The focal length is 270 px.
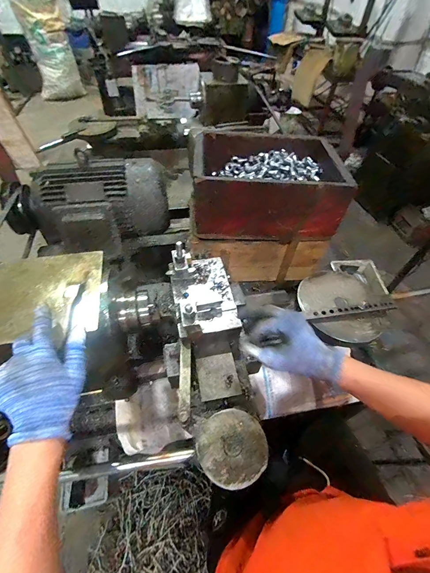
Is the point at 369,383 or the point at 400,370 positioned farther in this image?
the point at 400,370

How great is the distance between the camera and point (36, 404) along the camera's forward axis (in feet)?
0.97

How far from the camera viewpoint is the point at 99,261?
0.44 m

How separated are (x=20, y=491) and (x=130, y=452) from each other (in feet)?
1.20

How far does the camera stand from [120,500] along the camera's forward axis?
1.01 metres

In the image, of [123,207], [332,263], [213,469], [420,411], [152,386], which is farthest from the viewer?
[332,263]

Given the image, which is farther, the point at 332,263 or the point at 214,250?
the point at 332,263

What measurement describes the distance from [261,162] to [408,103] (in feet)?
6.24

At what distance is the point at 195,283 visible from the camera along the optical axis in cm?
55.0

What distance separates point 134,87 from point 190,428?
2.82m

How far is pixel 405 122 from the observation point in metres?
1.83

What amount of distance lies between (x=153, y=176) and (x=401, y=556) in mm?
709

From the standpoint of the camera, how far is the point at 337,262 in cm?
83.5

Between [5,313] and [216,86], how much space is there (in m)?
1.13

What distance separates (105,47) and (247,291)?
2437 millimetres

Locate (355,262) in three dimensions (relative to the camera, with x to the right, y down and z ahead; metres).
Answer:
(0.425, -0.071, 0.831)

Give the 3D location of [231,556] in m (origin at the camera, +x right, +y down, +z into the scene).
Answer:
(0.026, 0.416, 0.424)

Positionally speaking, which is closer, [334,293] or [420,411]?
[420,411]

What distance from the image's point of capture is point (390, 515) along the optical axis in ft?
0.81

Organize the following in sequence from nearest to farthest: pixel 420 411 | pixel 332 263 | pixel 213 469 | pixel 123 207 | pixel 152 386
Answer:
pixel 420 411, pixel 213 469, pixel 152 386, pixel 123 207, pixel 332 263

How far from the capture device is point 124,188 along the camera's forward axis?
640mm

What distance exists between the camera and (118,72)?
2269 millimetres

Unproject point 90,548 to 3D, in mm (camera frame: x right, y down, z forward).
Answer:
(-433, 909, 953)
